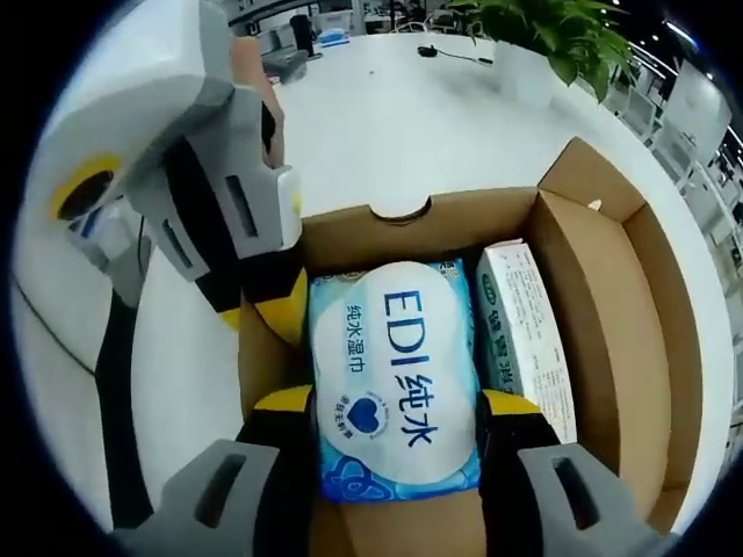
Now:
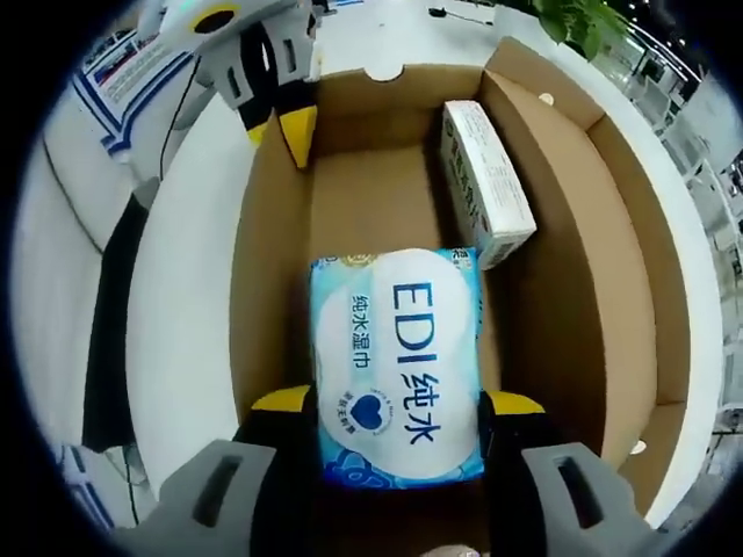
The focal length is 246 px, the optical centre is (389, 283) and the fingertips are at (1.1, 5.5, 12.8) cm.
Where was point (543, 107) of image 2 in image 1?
[588, 215]
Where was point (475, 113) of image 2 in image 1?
[523, 265]
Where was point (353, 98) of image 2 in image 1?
[354, 240]
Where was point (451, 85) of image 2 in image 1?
[492, 217]
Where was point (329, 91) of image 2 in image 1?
[318, 235]
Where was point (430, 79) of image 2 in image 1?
[464, 213]
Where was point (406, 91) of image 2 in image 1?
[431, 229]
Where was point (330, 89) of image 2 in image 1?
[320, 234]
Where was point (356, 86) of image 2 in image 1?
[359, 228]
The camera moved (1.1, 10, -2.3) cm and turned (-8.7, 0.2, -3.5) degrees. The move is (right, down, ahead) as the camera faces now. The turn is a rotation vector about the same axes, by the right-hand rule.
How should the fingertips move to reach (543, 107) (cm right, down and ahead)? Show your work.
Same point in image 1: (588, 215)
Lens distortion: too large to triangulate
Depth by eye ≈ 13.5 cm
Right of the camera ≈ 12.9 cm
Down from the camera ≈ -14.8 cm
Offset = (right, down, depth) − fingertips = (12.9, -14.8, 13.5) − (1.1, 5.5, 12.8) = (11.8, -20.3, 0.7) cm
Between the fingers? no
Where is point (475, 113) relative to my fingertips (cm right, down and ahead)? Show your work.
Same point in image 1: (523, 265)
Lens distortion: too large to triangulate
Depth by eye ≈ 13.8 cm
Right of the camera ≈ 6.2 cm
Down from the camera ≈ -12.2 cm
Offset = (right, down, depth) − fingertips = (6.2, -12.2, 13.8) − (1.1, 5.5, 12.8) = (5.1, -17.7, 1.0) cm
Between the fingers? no
